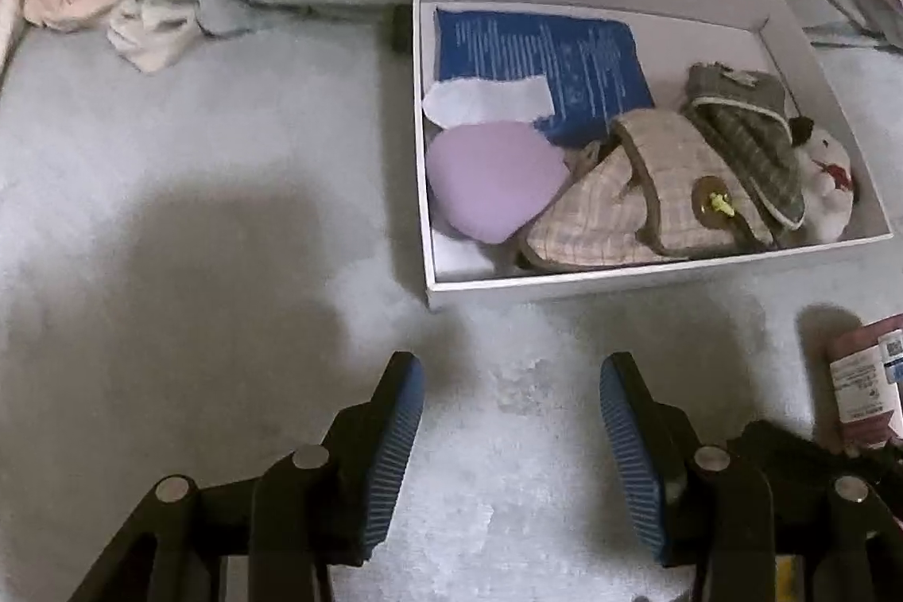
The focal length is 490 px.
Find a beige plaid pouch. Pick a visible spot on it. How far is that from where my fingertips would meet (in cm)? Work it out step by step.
Where the fingertips would meet: pixel (507, 365), depth ≈ 13.1 cm
Beige plaid pouch: pixel (664, 198), depth ≈ 19.7 cm
Ahead = object depth − fingertip depth = 19.7 − 13.1 = 6.6 cm
Right of the fingertips ≈ 6.5 cm
Down from the fingertips ≈ -5.1 cm
Straight-line distance = √(ahead² + right² + down²) = √(6.6² + 6.5² + (-5.1)²) = 10.6 cm
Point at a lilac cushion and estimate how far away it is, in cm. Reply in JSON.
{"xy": [496, 173], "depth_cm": 20.4}
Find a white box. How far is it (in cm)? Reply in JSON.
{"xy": [681, 18], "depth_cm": 30.9}
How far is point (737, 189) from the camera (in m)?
0.208
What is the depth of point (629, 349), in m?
0.213
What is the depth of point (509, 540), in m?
0.170
